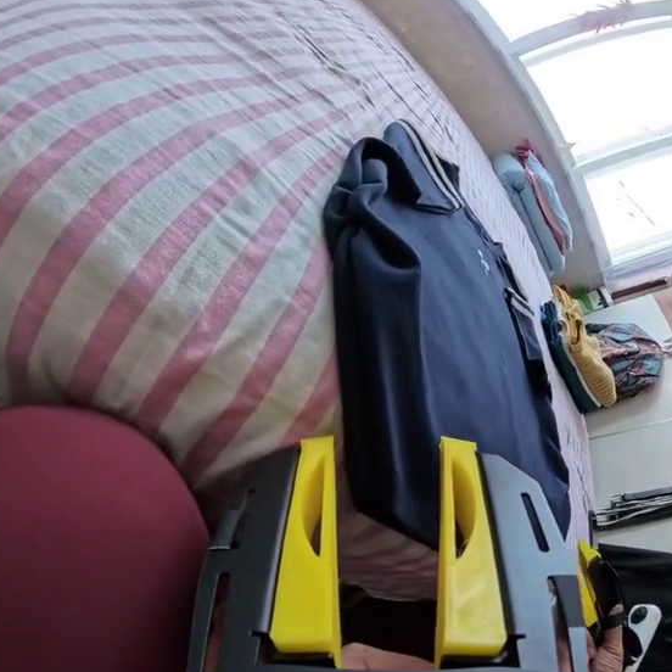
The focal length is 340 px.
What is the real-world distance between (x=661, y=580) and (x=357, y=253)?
96.76 inches

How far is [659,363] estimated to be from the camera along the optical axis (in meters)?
2.037

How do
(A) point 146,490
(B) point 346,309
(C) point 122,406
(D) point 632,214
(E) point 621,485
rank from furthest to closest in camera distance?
1. (D) point 632,214
2. (E) point 621,485
3. (B) point 346,309
4. (C) point 122,406
5. (A) point 146,490

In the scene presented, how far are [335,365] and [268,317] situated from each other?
68 millimetres

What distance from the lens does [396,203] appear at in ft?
1.759

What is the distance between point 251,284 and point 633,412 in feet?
10.049

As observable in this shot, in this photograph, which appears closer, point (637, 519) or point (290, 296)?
point (290, 296)

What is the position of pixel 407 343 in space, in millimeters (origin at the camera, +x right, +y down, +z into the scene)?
(61, 6, 295)

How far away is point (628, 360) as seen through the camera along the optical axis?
2.110m

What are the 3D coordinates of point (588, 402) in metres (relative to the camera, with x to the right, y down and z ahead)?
(1.227, 0.249, 1.370)

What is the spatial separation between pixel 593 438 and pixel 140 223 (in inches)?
119.45

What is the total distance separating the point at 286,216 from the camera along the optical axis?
0.322 m

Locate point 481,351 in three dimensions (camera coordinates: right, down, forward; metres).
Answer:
(0.242, 0.017, 0.548)

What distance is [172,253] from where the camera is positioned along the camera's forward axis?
223 mm

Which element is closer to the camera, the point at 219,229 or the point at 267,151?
the point at 219,229

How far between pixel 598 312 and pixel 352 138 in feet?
11.545

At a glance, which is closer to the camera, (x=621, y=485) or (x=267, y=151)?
(x=267, y=151)

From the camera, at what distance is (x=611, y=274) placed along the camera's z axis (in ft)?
10.213

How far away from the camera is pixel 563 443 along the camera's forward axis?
2.972 feet

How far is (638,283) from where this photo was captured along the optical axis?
2896 millimetres

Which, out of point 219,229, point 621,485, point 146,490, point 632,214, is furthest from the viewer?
point 632,214

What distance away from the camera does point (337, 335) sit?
0.292m

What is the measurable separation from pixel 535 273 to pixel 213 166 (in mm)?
1930
